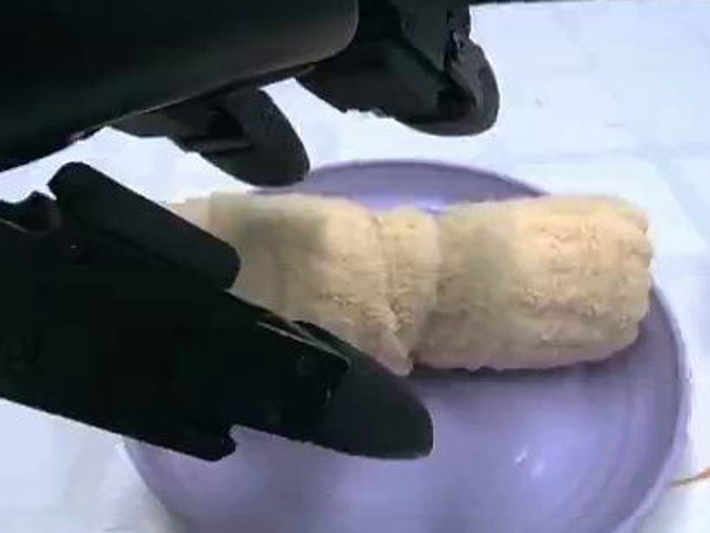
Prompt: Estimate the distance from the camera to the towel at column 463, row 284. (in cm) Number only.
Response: 22

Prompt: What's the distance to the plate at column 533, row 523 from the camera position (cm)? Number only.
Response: 21

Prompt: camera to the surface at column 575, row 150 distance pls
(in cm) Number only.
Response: 37

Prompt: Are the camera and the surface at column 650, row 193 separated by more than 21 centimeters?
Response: yes

